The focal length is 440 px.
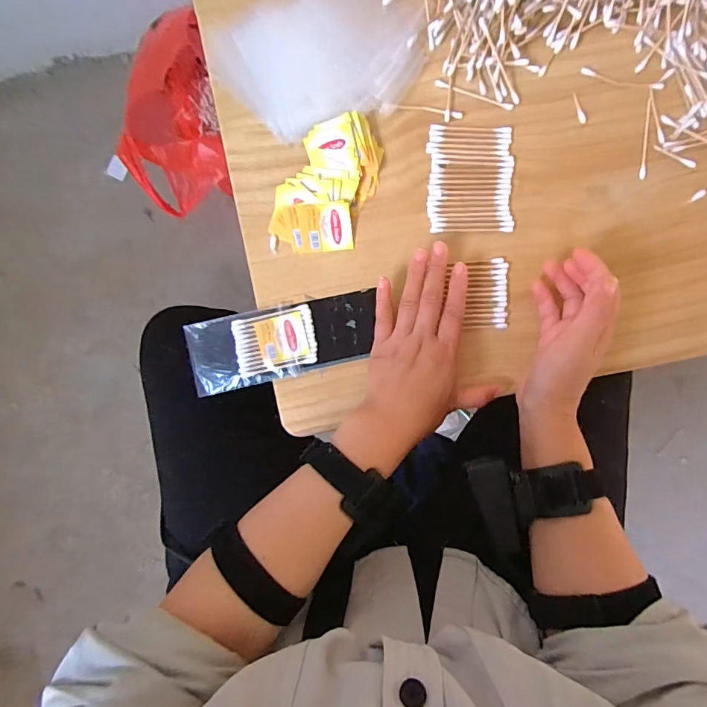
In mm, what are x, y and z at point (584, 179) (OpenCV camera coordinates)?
(209, -154, 376)

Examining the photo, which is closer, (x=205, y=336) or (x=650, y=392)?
(x=205, y=336)

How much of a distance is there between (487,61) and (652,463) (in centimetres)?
87.7

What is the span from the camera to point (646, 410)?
0.88 metres

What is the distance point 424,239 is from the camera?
1.300 ft

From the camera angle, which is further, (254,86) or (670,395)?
(670,395)

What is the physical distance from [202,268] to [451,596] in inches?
34.31

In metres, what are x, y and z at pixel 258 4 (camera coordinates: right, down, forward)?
(-0.078, -0.304, 0.408)

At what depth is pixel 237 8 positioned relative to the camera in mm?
409

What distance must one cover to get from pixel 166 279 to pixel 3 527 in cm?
70.6

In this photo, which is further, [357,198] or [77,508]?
[77,508]

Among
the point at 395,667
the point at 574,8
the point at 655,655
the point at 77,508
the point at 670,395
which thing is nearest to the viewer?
the point at 395,667

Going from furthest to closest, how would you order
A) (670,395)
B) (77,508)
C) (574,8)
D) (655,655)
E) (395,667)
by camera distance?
(77,508), (670,395), (574,8), (655,655), (395,667)

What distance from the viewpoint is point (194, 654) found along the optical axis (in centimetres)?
23.2

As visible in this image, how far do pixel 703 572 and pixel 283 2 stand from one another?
46.91 inches

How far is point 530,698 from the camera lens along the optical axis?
0.19m

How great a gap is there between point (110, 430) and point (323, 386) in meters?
0.95

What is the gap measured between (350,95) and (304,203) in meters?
0.10

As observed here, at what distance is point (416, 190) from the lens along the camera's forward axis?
0.40 m

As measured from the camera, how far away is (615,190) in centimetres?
36.9

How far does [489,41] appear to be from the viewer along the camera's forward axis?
1.219ft

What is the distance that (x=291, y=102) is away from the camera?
15.70 inches

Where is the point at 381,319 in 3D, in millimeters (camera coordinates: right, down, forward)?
(28, -28, 379)
